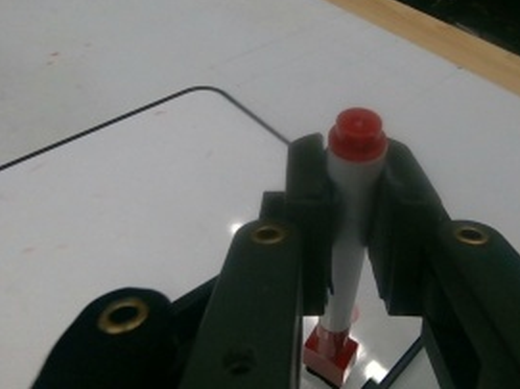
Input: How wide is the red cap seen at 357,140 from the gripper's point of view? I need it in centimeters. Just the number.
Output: 1.1
